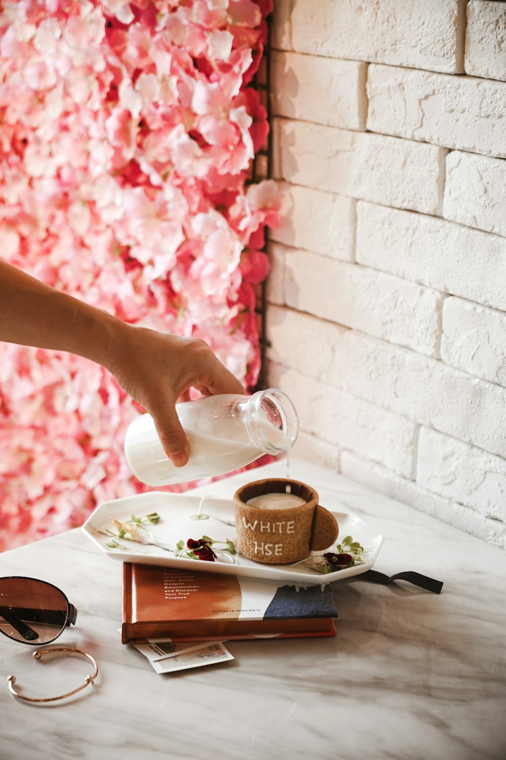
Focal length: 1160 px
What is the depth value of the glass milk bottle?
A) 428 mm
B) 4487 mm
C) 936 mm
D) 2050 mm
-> C
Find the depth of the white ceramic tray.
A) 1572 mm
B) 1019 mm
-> B
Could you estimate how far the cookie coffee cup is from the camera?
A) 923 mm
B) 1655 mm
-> A
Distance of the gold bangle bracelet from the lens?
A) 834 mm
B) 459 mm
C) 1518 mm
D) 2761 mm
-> A
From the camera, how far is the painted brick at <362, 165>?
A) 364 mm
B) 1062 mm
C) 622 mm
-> B
